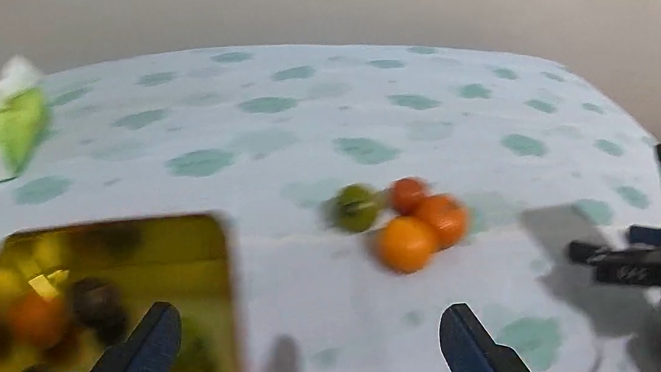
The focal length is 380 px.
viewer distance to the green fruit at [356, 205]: 10.8 inches
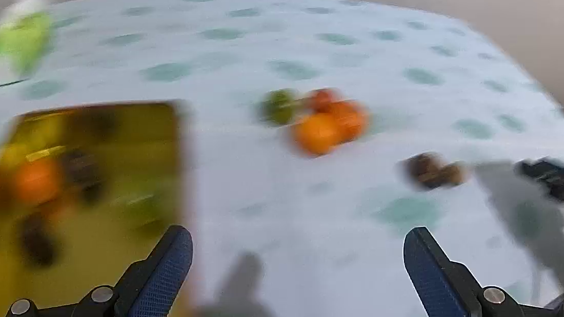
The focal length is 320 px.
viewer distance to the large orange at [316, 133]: 11.2 inches
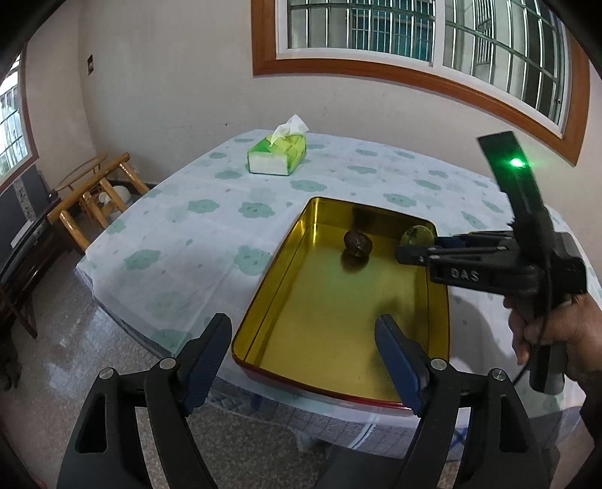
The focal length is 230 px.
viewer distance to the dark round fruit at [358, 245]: 11.0 inches
